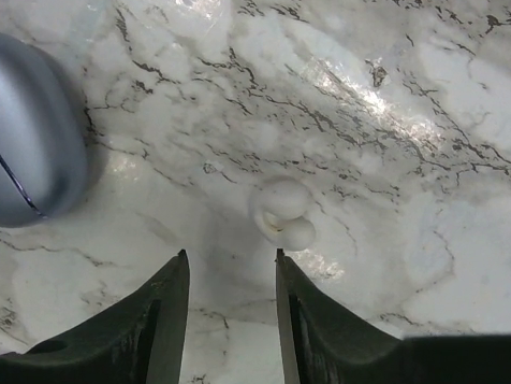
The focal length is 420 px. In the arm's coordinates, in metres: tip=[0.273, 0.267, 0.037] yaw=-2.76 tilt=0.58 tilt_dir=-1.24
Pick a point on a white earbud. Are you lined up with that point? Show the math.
White earbud: pixel (280, 203)
Spot straight below the gripper: (231, 245)
Error right in the picture ≈ 0.020 m
Error up in the picture ≈ 0.017 m
Picture right, in the arm's axes = (cos(yaw), sin(yaw)) = (cos(-2.76), sin(-2.76)) = (-0.928, -0.372)
Picture up, in the arm's axes = (-sin(yaw), cos(yaw)) = (0.372, -0.928)
Move = error right × picture right + error up × picture up = 0.020 × (-0.928, -0.372) + 0.017 × (0.372, -0.928) = (-0.012, -0.023) m
Goal = tip + move = (0.273, 0.267) + (-0.012, -0.023) = (0.261, 0.244) m
Distance to move = √((-0.012)² + (-0.023)²) = 0.026 m
Lined up (within 0.02 m)? 0.026 ≥ 0.02, so no
